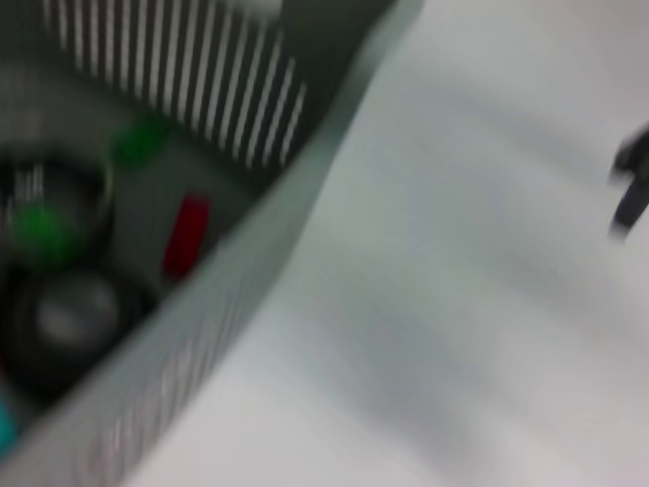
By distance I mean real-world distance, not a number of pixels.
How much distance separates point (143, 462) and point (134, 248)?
115 mm

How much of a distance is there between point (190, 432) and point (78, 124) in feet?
0.652

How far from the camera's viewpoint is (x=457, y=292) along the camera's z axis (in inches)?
16.44

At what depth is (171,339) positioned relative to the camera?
189mm

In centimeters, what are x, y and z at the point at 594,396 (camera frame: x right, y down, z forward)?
(15.1, 8.6, 40.0)

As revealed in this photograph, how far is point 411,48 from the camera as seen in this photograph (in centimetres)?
53.9

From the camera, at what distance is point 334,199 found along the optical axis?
17.12 inches

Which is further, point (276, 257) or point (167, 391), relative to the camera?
point (276, 257)

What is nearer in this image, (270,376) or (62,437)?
(62,437)

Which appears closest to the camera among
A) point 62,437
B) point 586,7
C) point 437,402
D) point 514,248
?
point 62,437

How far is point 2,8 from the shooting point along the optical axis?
396mm

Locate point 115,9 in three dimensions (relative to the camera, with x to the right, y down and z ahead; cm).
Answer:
(-11.4, -12.8, 38.1)

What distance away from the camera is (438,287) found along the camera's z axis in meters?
0.416

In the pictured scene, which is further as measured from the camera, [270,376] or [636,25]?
[636,25]

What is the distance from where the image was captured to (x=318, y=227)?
41.9 cm

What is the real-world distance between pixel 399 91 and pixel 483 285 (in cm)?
16.4

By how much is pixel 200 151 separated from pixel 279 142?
0.198ft

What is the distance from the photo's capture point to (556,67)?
1.872 ft

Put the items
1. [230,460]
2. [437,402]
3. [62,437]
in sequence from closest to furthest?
[62,437]
[230,460]
[437,402]

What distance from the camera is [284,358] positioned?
1.195 feet

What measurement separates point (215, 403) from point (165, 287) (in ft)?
0.222

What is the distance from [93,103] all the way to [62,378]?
0.654ft

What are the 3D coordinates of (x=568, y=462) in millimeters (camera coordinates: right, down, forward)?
(127, 114, 372)
